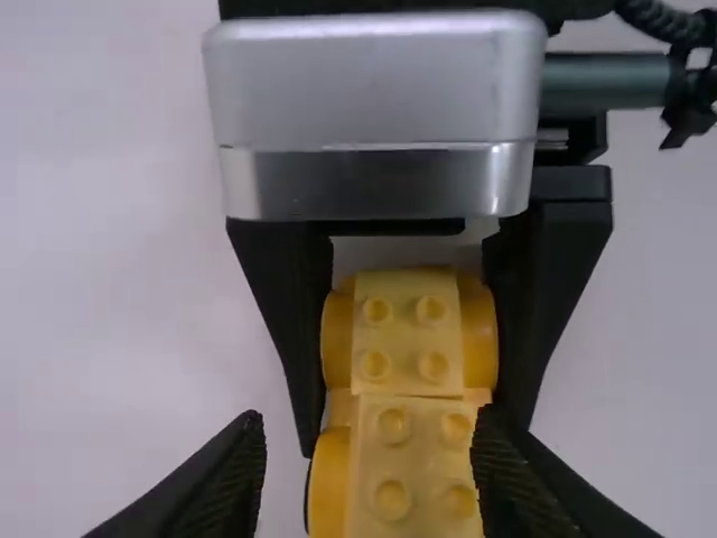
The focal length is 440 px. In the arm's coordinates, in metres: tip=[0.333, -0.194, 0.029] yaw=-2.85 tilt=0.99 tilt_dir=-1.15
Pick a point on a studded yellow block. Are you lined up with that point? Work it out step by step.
Studded yellow block: pixel (411, 488)
Where the gripper would land, going straight down: (388, 448)
Gap right in the image ≈ 0.004 m
Gap up in the image ≈ -0.010 m
Image right, in the arm's axes = (cos(yaw), sin(yaw)) = (cos(-2.85), sin(-2.85)) = (-0.958, -0.287)
Image up, in the arm's axes = (-sin(yaw), cos(yaw)) = (0.287, -0.958)
Move = gap right × image right + gap up × image up = 0.004 × (-0.958, -0.287) + (-0.010) × (0.287, -0.958) = (-0.007, 0.008) m
Target = tip + move = (0.333, -0.194) + (-0.007, 0.008) = (0.326, -0.186) m
Distance to move = √((-0.007)² + 0.008²) = 0.011 m
Lined up (within 0.02 m)? 0.011 < 0.02, so yes
